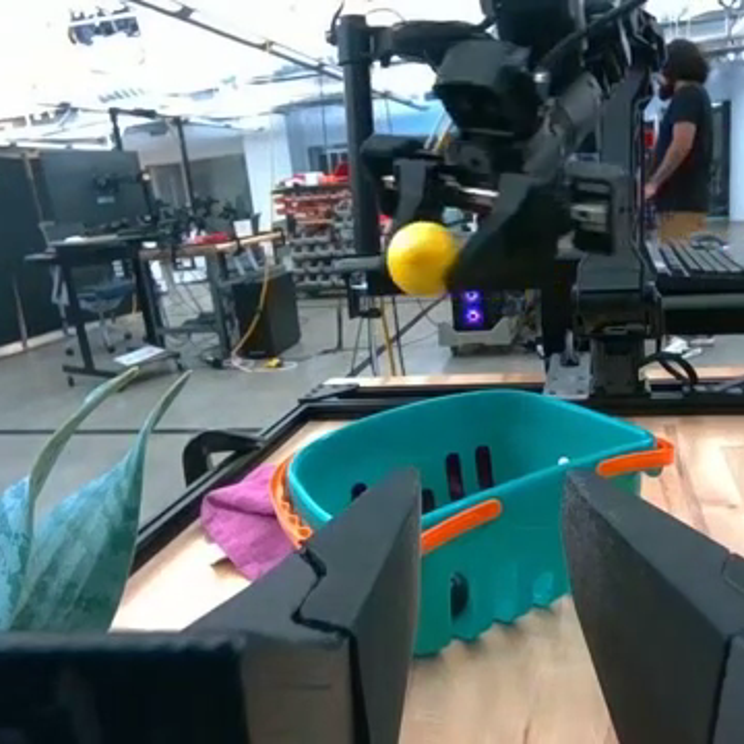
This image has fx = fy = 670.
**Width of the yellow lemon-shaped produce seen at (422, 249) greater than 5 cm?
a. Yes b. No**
b.

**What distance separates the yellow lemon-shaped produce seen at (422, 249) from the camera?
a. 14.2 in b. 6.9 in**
a.

